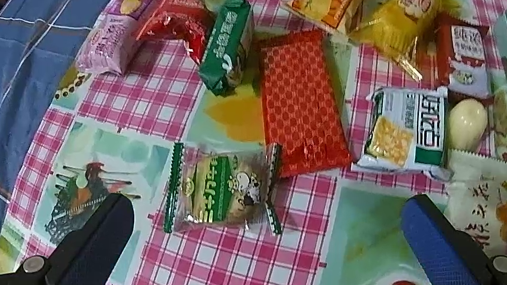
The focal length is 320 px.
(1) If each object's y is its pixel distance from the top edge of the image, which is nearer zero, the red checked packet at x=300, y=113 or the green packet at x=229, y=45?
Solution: The green packet.
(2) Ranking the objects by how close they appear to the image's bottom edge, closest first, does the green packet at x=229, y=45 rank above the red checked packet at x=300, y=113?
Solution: No.
